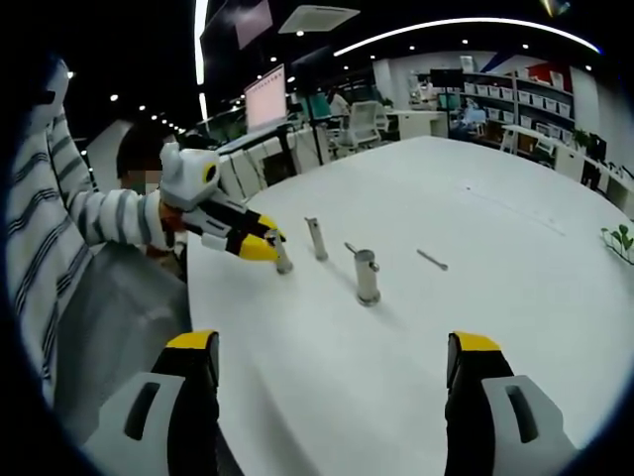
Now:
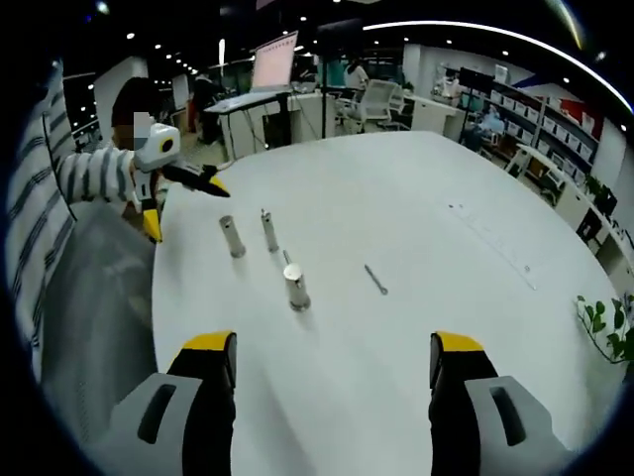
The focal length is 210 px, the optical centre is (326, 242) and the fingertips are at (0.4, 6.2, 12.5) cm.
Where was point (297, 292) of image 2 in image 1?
[371, 280]
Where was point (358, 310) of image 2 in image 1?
[427, 289]
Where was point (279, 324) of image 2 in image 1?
[353, 322]
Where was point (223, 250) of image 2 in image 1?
[269, 269]
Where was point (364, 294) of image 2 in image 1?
[427, 274]
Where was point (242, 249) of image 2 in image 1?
[289, 265]
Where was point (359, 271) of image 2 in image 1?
[413, 256]
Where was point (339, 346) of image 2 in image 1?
[422, 326]
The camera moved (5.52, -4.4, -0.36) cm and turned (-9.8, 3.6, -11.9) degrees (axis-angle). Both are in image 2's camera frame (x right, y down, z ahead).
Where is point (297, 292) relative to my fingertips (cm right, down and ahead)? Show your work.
Same point in image 1: (371, 280)
Lens distortion: small
Without the rotation = (371, 280) rotated by (9.8, -3.6, 11.9) degrees = (352, 251)
Shift in x = 352 − 297 = 55 px
Pixels from centre = 352 − 326 = 26 px
Depth = (focal length × move right − pixels from centre × move ahead) / shift = (210 × 5.52 − 26 × (-0.36)) / 55 = (1159.2 − (-9.36)) / 55 = 1168.56 / 55 = 21.2 cm
Right of the camera = (x − centre x) × depth / focal length = (297 − 326) × 21.2 / 210 = -2.9 cm
Down from the camera = (y − centre y) × depth / focal length = (292 − 242) × 21.2 / 210 = 5.0 cm
From the fingertips = (right, down, depth) − fingertips = (-2.9, 5.0, 21.2) − (0.4, 6.2, 12.5) = (-3.3, -1.2, 8.7) cm
Between the fingers? no
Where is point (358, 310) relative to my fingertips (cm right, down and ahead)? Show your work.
Same point in image 1: (427, 289)
Lens distortion: too large to triangulate
Depth by eye ≈ 23.9 cm
Right of the camera ≈ 3.7 cm
Down from the camera ≈ 8.1 cm
From the fingertips = (right, down, depth) − fingertips = (3.7, 8.1, 23.9) − (0.4, 6.2, 12.5) = (3.3, 1.9, 11.4) cm
Between the fingers? no
